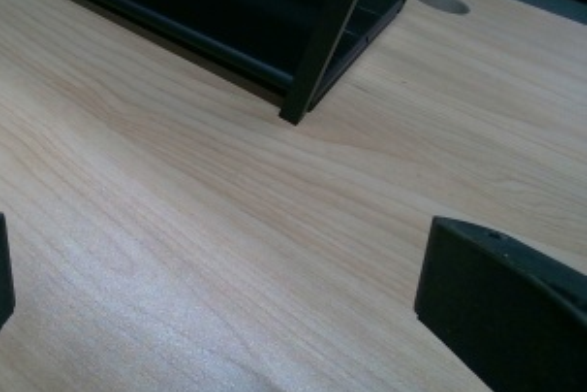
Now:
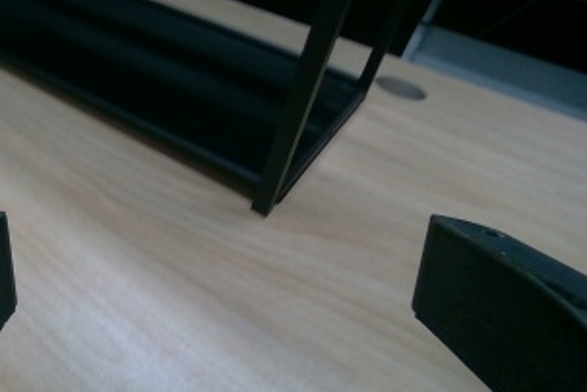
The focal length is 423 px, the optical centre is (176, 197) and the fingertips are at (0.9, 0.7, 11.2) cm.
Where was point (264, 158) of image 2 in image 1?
[296, 63]
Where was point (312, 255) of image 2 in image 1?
[348, 167]
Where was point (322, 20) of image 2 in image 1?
out of view
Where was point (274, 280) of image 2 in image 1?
[306, 191]
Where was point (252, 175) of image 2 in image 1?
[283, 80]
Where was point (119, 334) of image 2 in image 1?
[128, 244]
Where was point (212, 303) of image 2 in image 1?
[237, 214]
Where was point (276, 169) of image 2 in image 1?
[309, 76]
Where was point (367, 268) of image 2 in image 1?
[409, 184]
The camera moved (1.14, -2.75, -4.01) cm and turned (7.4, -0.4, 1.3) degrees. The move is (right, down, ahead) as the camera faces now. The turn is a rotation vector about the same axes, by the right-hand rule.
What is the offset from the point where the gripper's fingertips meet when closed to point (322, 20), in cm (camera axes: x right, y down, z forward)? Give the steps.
Match in image 1: out of view, so can't triangulate
Depth ≈ 24.8 cm
Right of the camera = (x - centre x) · depth / focal length = (322 - 176) · 24.8 / 423 = 8.6 cm
Down from the camera = (y - centre y) · depth / focal length = (20 - 197) · 24.8 / 423 = -10.4 cm
Offset = (right, down, depth) - fingertips = (8.6, -10.4, 24.8) - (0.9, 0.7, 11.2) = (7.7, -11.1, 13.6) cm
Between the fingers? no
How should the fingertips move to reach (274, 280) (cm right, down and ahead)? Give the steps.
Match in image 1: (306, 191)
Lens distortion: small
Without the rotation = (306, 191) rotated by (-7.4, 0.4, -1.3) degrees = (310, 243)
Disparity in y = 243 - 280 = -37 px
Pixels from centre = 243 - 197 = 46 px
Depth = (focal length · move down - pixels from centre · move ahead) / disparity = (423 · (-2.75) - 46 · (-4.01)) / (-37) = (-1163.25 - (-184.46)) / (-37) = -978.79 / (-37) = 26.5 cm
Right of the camera = (x - centre x) · depth / focal length = (274 - 176) · 26.5 / 423 = 6.1 cm
Down from the camera = (y - centre y) · depth / focal length = (280 - 197) · 26.5 / 423 = 5.2 cm
Offset = (right, down, depth) - fingertips = (6.1, 5.2, 26.5) - (0.9, 0.7, 11.2) = (5.2, 4.5, 15.3) cm
Between the fingers? no
